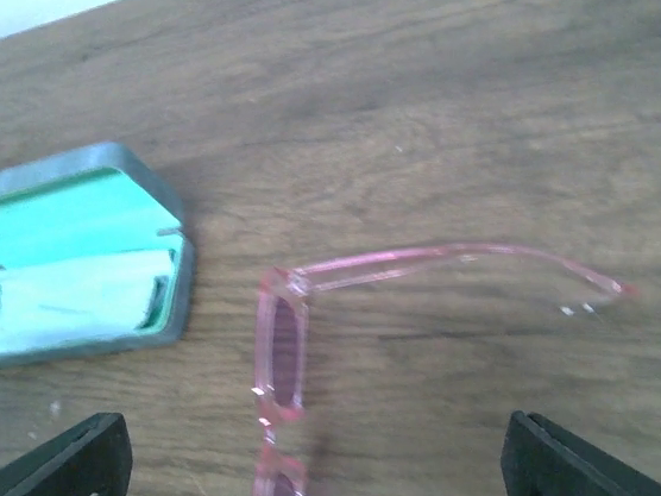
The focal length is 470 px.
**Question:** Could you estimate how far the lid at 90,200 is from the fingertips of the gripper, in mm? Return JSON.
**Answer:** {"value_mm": 232}

